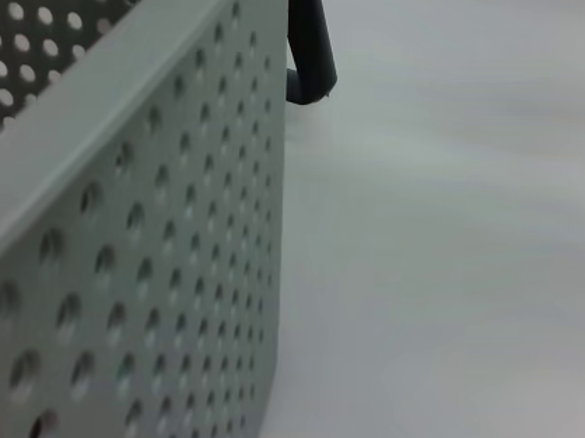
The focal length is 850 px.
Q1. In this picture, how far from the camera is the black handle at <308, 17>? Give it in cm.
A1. 35.1 cm

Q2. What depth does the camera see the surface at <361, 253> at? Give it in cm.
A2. 32.0 cm

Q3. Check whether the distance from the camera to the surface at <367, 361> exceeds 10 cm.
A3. yes

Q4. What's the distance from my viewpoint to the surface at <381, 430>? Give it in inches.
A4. 9.9 in

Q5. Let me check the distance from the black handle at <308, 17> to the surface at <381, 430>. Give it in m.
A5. 0.177 m

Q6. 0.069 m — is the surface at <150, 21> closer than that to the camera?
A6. no

